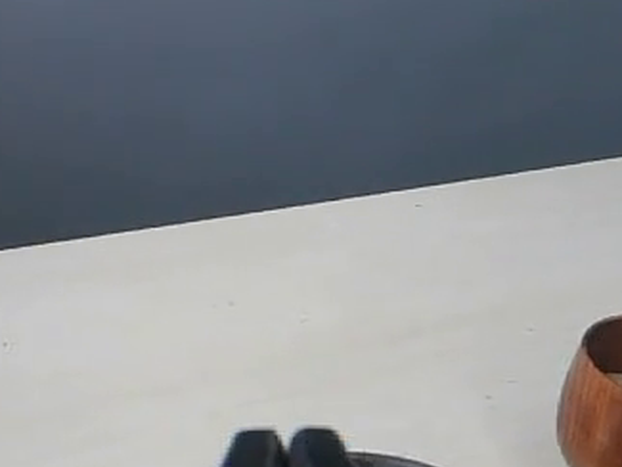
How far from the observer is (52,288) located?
622 mm

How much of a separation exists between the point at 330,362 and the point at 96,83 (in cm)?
48.0

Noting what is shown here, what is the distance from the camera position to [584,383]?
45.8cm

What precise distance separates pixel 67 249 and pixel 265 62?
1.222 feet

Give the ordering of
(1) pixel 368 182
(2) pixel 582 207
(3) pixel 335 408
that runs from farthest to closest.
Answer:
(1) pixel 368 182, (2) pixel 582 207, (3) pixel 335 408

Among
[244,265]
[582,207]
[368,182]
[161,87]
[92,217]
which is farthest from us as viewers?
[368,182]

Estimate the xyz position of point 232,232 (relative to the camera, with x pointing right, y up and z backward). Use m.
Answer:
(-0.058, 0.001, -0.688)

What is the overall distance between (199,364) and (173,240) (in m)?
0.141

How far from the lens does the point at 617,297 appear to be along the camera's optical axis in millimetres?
630

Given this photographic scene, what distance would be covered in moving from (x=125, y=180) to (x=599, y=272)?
0.528 meters

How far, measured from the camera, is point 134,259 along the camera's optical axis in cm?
65.3

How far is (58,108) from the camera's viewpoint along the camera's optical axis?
0.930m

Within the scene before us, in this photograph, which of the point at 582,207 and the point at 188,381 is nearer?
the point at 188,381

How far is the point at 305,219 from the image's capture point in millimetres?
706

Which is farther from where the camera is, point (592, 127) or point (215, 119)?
point (592, 127)

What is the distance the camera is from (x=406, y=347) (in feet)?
1.906

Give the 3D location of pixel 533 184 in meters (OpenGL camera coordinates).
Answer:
(0.176, 0.039, -0.759)

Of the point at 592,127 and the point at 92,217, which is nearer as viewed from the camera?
the point at 92,217

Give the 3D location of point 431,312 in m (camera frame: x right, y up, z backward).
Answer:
(0.078, -0.051, -0.612)

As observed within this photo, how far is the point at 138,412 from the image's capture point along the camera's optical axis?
0.525 m

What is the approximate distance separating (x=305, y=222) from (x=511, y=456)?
10.14 inches

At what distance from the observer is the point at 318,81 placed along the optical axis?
3.243 feet

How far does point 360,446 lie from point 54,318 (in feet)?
0.714
